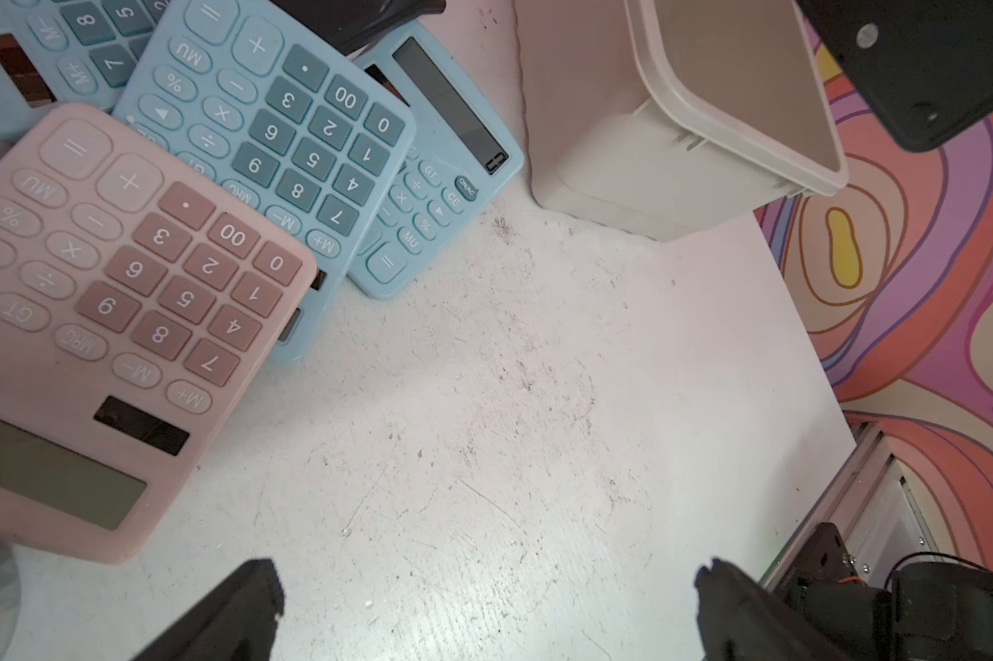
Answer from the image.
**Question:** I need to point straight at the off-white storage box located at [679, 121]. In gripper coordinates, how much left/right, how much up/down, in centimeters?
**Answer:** The gripper should go 10.9 cm to the right and 7.4 cm up.

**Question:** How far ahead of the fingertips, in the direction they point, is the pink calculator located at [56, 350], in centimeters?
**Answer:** 8.9 cm forward.

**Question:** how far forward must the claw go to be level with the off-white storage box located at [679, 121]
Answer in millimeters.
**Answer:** Roughly 209 mm.

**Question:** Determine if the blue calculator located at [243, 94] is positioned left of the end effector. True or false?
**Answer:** true

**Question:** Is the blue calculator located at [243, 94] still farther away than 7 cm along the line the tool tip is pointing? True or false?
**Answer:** true

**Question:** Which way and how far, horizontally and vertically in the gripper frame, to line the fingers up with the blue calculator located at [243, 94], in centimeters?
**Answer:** To center the blue calculator located at [243, 94] on the tool axis, the gripper moves 11.4 cm to the left and 8.7 cm up.

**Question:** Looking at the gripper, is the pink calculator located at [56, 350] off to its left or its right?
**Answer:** Should be left.

